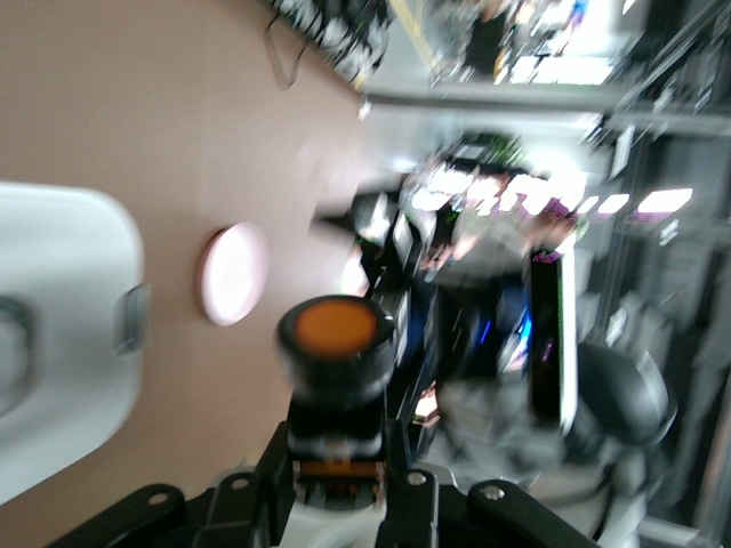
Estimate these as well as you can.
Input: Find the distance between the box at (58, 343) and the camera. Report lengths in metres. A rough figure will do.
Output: about 0.36 metres
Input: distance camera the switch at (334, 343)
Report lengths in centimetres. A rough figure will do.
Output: about 12 centimetres
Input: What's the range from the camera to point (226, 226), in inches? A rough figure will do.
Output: about 32 inches
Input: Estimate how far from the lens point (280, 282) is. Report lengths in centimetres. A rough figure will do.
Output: about 105 centimetres
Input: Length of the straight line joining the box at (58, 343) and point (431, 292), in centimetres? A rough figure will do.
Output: about 31 centimetres
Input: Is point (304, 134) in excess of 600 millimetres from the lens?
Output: yep
